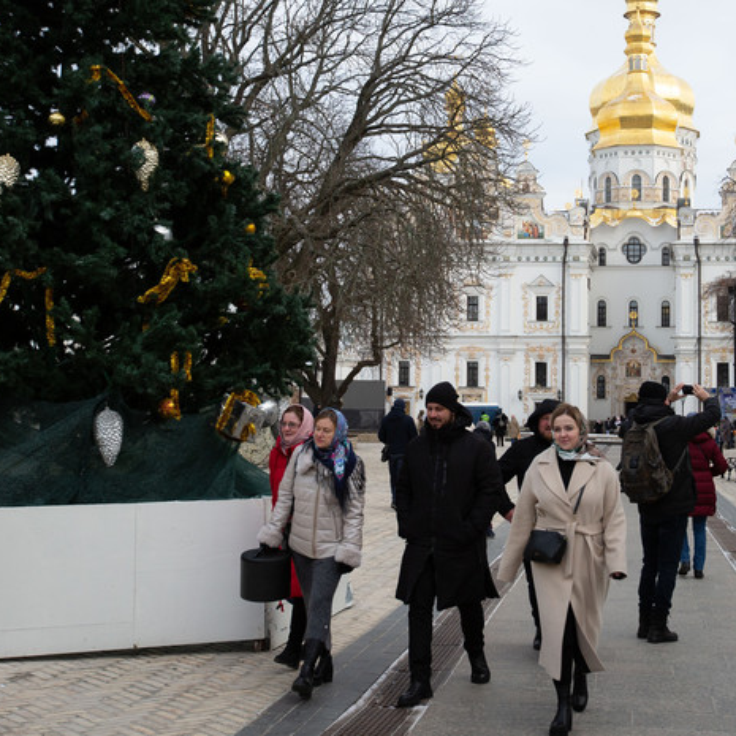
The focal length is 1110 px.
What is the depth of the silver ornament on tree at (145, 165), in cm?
789.8
